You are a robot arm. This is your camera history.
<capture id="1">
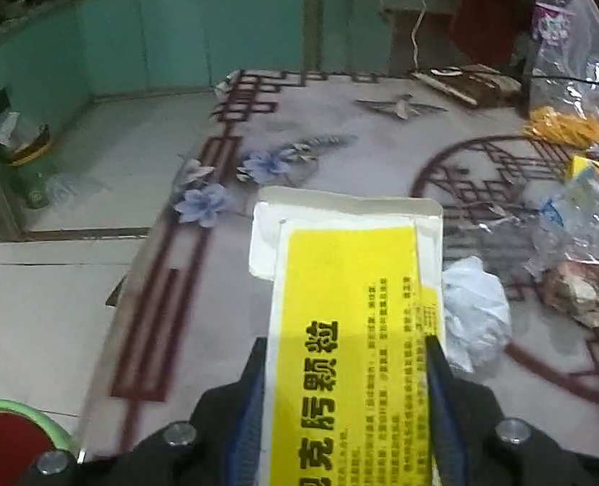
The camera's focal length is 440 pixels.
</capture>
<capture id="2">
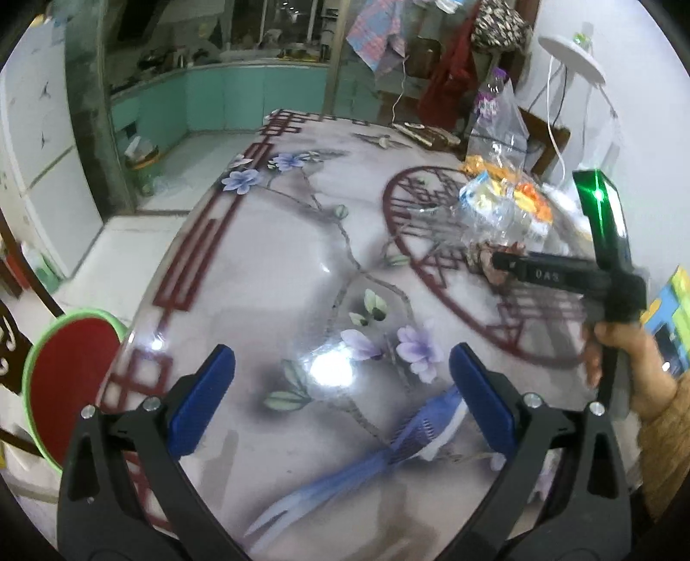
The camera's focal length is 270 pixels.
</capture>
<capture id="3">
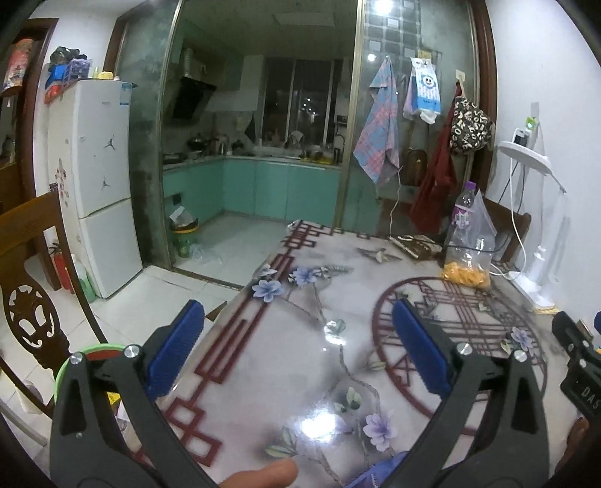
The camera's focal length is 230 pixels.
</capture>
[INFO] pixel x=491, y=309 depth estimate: 38.7 cm
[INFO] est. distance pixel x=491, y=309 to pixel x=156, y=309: 162.8 cm
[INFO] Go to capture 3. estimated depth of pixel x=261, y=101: 278.5 cm
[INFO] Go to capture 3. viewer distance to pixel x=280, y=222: 278.0 cm
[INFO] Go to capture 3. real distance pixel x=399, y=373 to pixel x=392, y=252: 40.9 cm
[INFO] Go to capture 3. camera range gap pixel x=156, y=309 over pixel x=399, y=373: 96.1 cm
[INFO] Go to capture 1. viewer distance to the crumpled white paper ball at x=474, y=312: 25.4 cm
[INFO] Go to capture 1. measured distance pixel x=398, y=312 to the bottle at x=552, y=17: 57.9 cm
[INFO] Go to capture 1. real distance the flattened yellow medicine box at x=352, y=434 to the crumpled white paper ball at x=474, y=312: 18.3 cm
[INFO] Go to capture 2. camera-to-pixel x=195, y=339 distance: 18.0 cm
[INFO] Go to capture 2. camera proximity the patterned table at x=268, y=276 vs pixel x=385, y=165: the patterned table at x=268, y=276
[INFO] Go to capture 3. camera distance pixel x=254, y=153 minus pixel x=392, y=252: 229.8 cm
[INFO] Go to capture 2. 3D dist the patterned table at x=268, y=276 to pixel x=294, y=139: 34.1 cm
